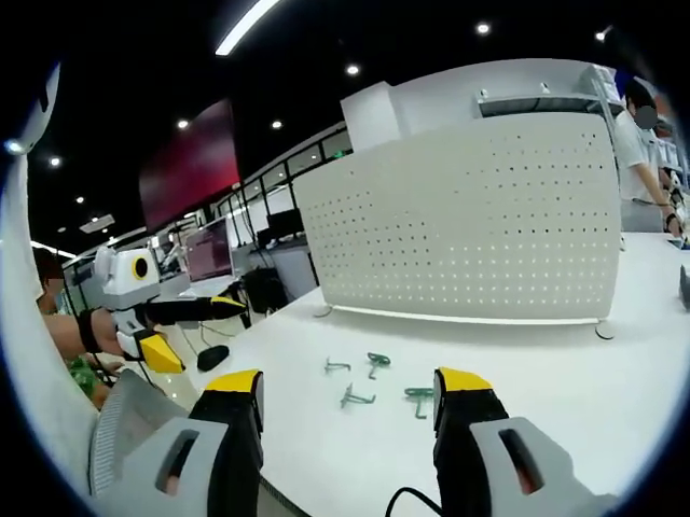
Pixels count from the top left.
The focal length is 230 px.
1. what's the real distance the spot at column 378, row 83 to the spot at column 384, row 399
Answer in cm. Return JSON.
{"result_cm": 312.5}
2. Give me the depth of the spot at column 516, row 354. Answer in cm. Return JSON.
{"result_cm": 27.1}
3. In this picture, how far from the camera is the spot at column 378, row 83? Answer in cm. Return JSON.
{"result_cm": 215.5}
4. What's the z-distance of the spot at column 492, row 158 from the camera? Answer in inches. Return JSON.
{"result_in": 11.1}
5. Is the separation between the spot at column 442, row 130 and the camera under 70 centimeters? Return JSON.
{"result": true}
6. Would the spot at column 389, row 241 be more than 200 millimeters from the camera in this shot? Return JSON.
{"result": true}
